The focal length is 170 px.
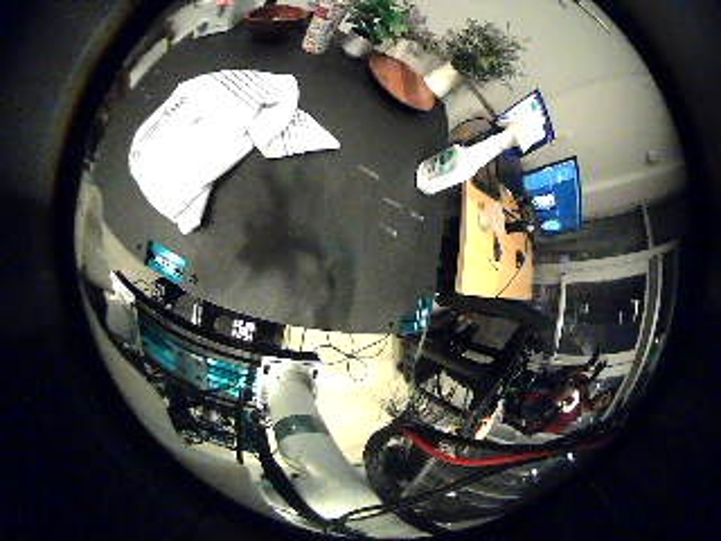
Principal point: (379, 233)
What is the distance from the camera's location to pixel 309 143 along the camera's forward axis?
0.271 meters

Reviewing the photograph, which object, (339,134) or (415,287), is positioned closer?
(339,134)

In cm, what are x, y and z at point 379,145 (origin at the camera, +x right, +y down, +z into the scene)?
(-1.0, -20.0, 38.2)

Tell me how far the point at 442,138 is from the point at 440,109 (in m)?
0.187

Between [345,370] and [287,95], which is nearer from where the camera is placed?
[287,95]

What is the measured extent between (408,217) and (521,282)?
1105mm

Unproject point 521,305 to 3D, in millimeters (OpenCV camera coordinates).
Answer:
(622, 346, 582)

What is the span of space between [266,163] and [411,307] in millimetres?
413

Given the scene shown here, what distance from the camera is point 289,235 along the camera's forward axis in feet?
0.824

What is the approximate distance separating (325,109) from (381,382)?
1748mm

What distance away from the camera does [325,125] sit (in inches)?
12.23

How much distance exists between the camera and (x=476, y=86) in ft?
1.758

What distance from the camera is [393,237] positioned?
0.364m

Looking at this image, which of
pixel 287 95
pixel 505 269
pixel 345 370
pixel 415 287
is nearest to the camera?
pixel 287 95

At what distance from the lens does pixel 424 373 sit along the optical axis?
1.008 metres

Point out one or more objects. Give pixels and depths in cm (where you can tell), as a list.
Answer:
- blue screen (553, 194)
- white spray bottle (460, 161): 31.5 cm
- dark table (325, 242): 28.3 cm

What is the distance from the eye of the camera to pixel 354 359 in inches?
41.62

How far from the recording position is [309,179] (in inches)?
11.08
